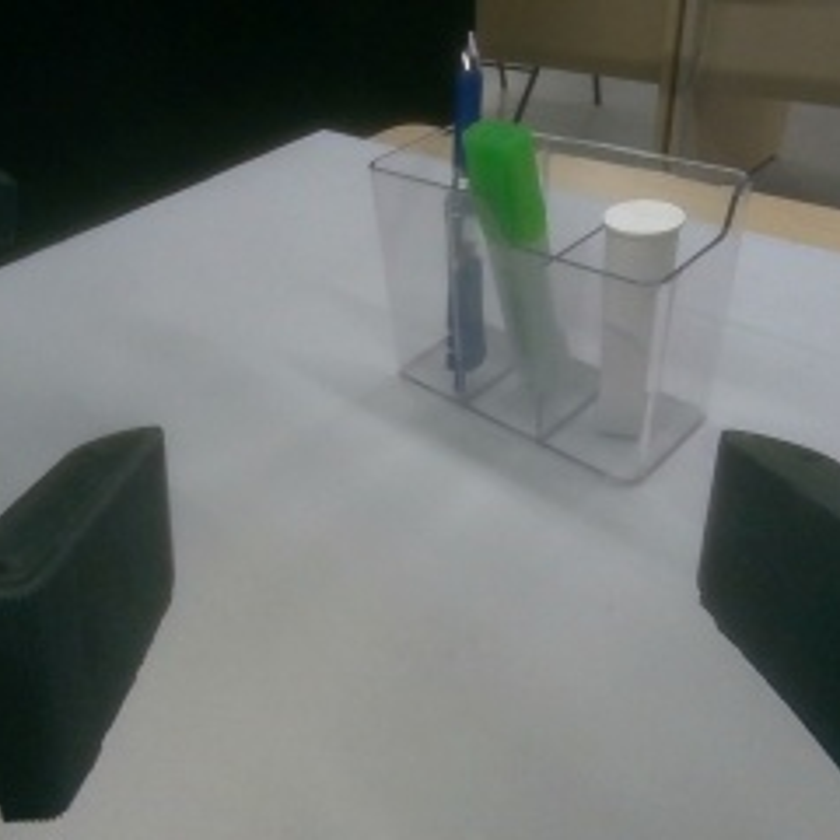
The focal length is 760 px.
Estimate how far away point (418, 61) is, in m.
1.186
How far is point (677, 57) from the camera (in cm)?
157.5
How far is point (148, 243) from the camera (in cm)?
51.0
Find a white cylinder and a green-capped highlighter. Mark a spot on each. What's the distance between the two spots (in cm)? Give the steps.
White cylinder: pixel (642, 222), depth ≈ 25.3 cm
Green-capped highlighter: pixel (498, 141), depth ≈ 25.2 cm
Difference in the image plane ≈ 5.5 cm
Depth difference = 25.3 - 25.2 = 0.1 cm
Straight-line distance = √(difference in the image plane² + depth difference²) = √(5.5² + 0.1²) = 5.5 cm
